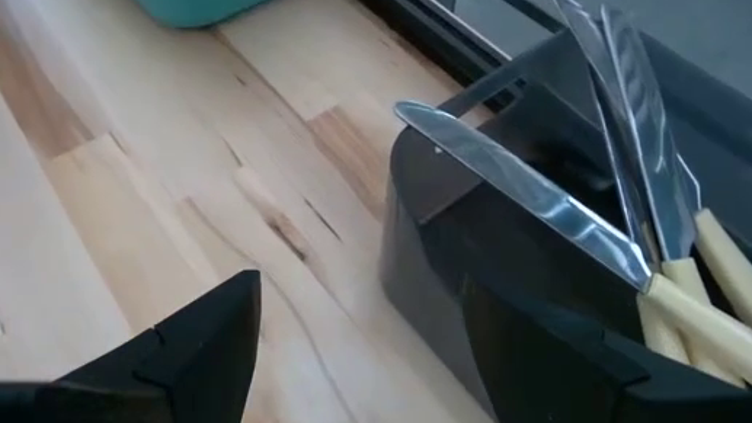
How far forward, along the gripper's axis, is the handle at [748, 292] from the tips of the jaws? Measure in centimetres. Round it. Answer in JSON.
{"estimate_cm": 6}
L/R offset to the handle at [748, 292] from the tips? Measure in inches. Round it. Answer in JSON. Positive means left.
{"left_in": -6}
